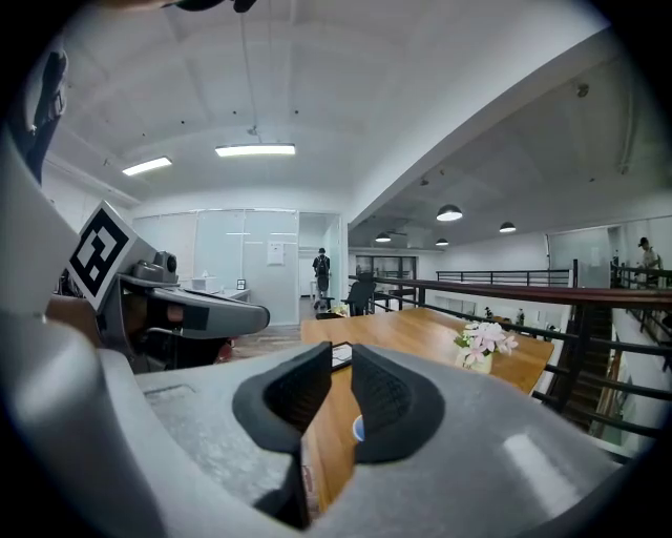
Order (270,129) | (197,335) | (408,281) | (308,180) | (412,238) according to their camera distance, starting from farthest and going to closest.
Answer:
(412,238)
(308,180)
(270,129)
(408,281)
(197,335)

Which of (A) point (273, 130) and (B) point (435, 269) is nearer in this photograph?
(A) point (273, 130)

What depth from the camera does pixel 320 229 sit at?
15.389ft

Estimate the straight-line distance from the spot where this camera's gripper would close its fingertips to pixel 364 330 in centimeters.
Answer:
84.3

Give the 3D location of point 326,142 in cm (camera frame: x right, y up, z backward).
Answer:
(-24.7, 238.6, -263.3)

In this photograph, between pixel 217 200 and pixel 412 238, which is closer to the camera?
pixel 217 200

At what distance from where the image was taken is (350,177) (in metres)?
3.568

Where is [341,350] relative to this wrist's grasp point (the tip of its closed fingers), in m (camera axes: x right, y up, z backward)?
(0.020, -0.315, -0.528)

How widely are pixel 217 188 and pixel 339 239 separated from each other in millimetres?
3014

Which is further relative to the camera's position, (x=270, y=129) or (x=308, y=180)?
(x=308, y=180)

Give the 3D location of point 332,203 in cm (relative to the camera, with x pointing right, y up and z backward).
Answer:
(-14.5, 139.6, -345.0)

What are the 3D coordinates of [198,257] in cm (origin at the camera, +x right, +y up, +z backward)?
(-295.7, 14.8, -271.9)

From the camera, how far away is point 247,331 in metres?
0.128

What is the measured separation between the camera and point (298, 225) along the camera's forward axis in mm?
3343

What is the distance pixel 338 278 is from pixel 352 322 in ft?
8.460

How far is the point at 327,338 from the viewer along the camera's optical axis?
0.775 m

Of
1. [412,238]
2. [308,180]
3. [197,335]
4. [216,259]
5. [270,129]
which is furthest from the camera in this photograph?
[412,238]

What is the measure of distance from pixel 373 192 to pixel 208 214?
342.4cm

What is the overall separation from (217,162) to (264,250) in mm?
2338

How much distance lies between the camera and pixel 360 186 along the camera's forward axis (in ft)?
9.594

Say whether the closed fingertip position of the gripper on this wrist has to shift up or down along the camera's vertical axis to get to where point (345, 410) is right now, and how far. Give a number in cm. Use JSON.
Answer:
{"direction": "down", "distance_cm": 32.0}

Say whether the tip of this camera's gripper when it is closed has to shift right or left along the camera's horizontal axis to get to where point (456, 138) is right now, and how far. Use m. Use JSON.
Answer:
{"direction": "right", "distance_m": 0.985}

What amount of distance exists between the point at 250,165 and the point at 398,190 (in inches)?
125.08

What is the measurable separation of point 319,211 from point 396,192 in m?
1.818

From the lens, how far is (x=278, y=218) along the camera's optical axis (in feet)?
10.547

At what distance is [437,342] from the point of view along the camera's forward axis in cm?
64.5

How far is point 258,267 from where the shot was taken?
10.033 ft
